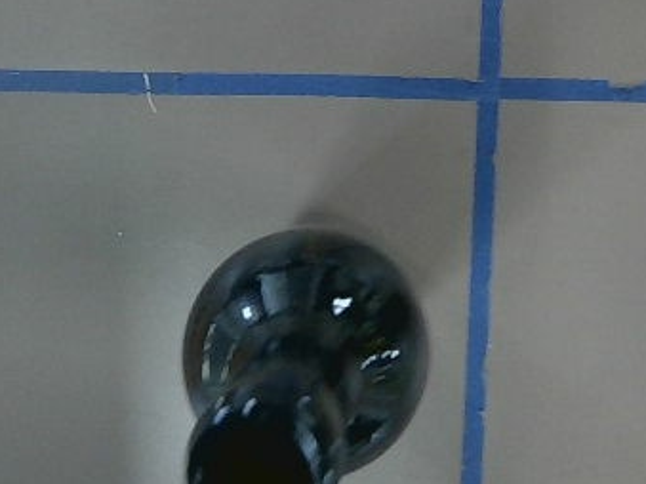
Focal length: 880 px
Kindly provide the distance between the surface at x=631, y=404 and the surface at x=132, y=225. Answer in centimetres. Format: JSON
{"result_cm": 24.6}
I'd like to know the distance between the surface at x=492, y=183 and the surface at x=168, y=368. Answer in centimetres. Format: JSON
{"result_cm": 17.3}
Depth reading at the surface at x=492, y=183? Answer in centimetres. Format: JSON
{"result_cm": 40.0}
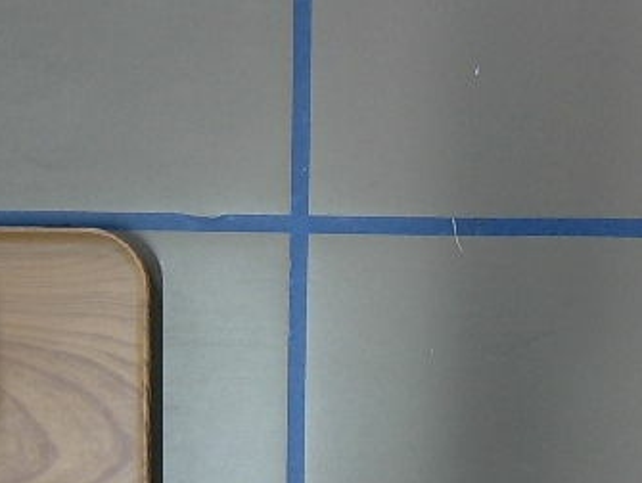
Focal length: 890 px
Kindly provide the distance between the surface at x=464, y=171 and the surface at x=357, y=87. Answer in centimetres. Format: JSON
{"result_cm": 7.5}
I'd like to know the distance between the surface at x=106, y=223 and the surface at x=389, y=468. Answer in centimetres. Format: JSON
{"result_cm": 21.3}
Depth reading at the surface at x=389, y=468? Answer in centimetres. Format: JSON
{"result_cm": 49.6}
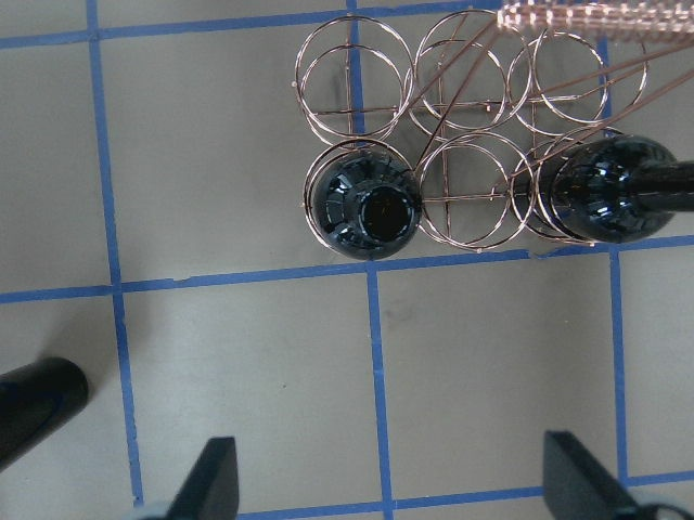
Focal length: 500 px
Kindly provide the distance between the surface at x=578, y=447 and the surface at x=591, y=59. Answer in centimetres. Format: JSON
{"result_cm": 45.2}
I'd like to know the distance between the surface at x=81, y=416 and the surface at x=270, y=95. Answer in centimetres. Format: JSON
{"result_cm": 36.1}
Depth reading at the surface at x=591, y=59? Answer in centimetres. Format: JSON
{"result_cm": 47.6}
